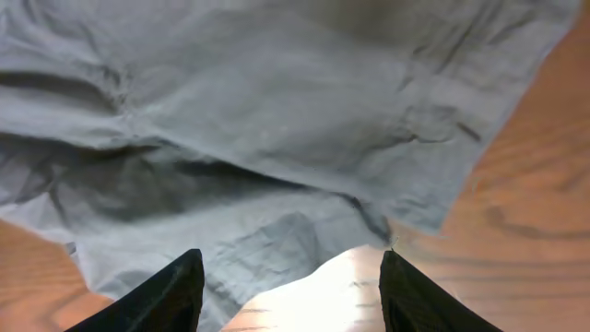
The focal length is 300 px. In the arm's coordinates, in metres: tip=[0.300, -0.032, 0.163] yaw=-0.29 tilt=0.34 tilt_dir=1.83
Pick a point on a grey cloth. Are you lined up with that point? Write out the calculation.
Grey cloth: pixel (276, 120)
Going straight down, the gripper lands at: (328, 179)
Error right in the image ≈ -0.046 m
Error up in the image ≈ 0.050 m
Image right, in the arm's axes = (cos(yaw), sin(yaw)) = (cos(-0.29), sin(-0.29)) = (0.958, -0.286)
Image up, in the arm's axes = (-sin(yaw), cos(yaw)) = (0.286, 0.958)
Move = error right × image right + error up × image up = -0.046 × (0.958, -0.286) + 0.050 × (0.286, 0.958) = (-0.030, 0.061) m
Target = tip + move = (0.300, -0.032) + (-0.030, 0.061) = (0.270, 0.029) m
Distance to move = √((-0.030)² + 0.061²) = 0.068 m
Lined up (within 0.02 m)? 0.068 ≥ 0.02, so no
